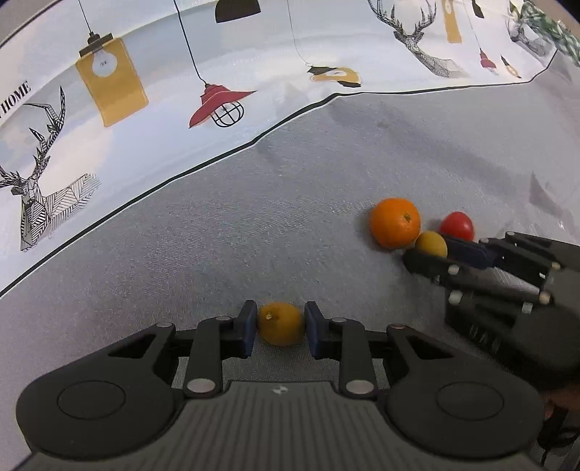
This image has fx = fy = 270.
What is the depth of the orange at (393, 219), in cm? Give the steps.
Actual span ≈ 3.5 cm
Endpoints: (390, 197), (399, 248)
Span in the image = sqrt((399 - 390)^2 + (248 - 197)^2) = 52 px
Distance = focal length * actual span / span in the image = 270 * 3.5 / 52 = 18.2 cm
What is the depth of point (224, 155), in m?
0.222
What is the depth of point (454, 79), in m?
0.311
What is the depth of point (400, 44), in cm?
31.9
